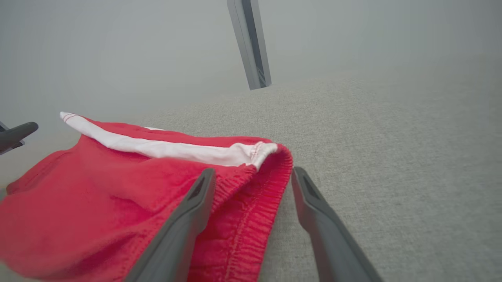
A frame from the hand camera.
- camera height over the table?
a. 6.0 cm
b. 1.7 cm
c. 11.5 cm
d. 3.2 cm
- c
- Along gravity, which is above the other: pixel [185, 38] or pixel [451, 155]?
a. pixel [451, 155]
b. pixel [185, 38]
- b
